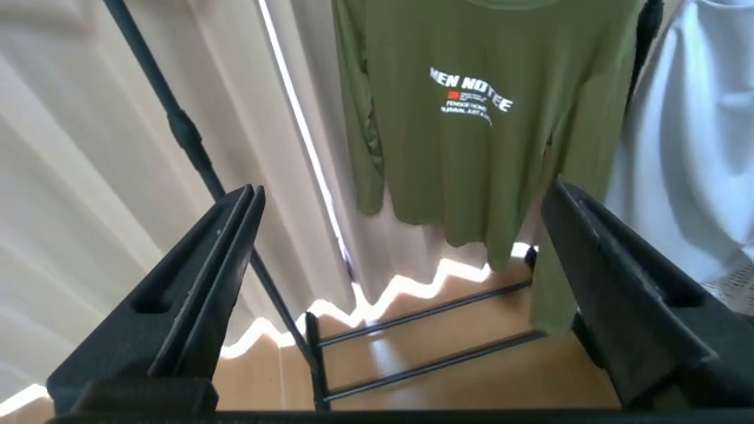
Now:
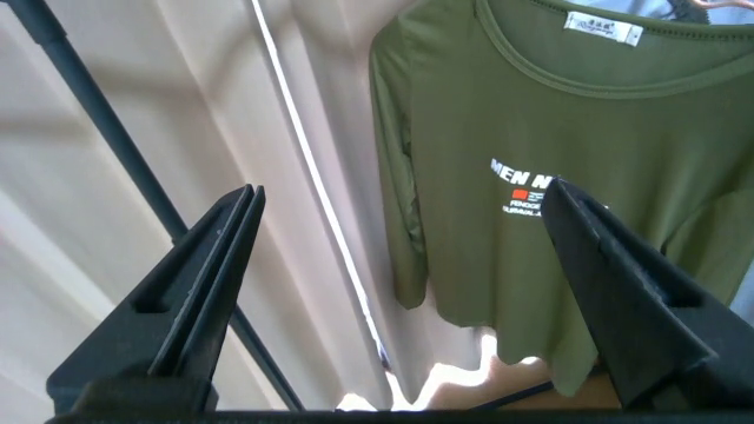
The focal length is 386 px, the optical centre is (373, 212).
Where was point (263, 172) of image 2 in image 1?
[243, 80]
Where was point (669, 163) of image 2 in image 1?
[549, 60]
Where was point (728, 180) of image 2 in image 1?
[587, 73]
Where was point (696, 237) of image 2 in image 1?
[572, 123]
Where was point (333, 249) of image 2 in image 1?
[304, 154]
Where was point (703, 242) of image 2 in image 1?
[576, 126]
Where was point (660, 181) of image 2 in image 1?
[545, 76]
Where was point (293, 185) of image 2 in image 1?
[269, 92]
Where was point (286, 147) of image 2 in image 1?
[262, 55]
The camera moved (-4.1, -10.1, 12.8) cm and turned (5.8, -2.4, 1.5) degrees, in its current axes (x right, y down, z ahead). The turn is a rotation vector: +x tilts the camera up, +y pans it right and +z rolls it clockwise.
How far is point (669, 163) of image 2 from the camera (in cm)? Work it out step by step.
Same point in image 1: (549, 60)
Lens distortion: small
Corrected for the turn = (549, 60) rotated by (-5.8, 2.4, -1.5) degrees = (559, 96)
Disparity in x = 559 - 669 = -110 px
Pixels from centre = 559 - 373 = 186 px
Depth = (focal length * move right - pixels from centre * move ahead) / disparity = (386 * (-4.1) - 186 * 12.8) / (-110) = (-1582.6 - 2380.8) / (-110) = -3963.4 / (-110) = 36.0 cm
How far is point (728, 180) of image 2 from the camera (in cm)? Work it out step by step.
Same point in image 1: (587, 73)
Lens distortion: small
Corrected for the turn = (587, 73) rotated by (-5.8, 2.4, -1.5) degrees = (598, 107)
Disparity in x = 598 - 728 = -130 px
Pixels from centre = 598 - 373 = 225 px
Depth = (focal length * move right - pixels from centre * move ahead) / disparity = (386 * (-4.1) - 225 * 12.8) / (-130) = (-1582.6 - 2880) / (-130) = -4462.6 / (-130) = 34.3 cm
